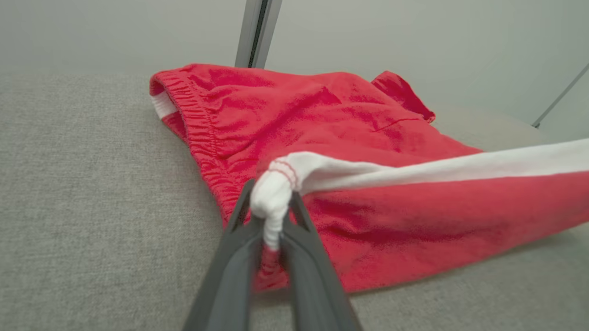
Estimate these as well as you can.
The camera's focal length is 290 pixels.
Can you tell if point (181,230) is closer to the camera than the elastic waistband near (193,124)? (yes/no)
yes
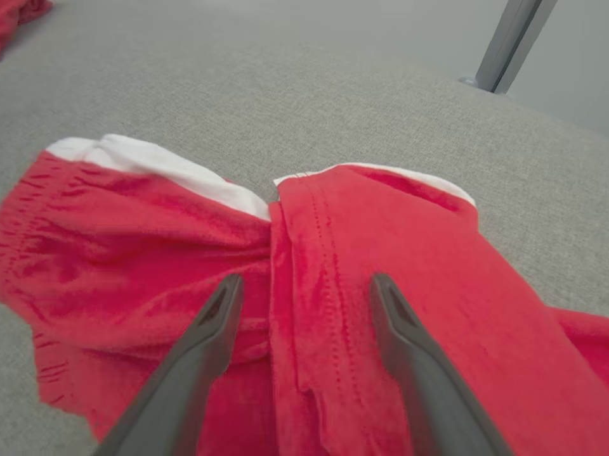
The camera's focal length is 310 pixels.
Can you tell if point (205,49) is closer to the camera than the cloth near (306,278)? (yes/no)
no
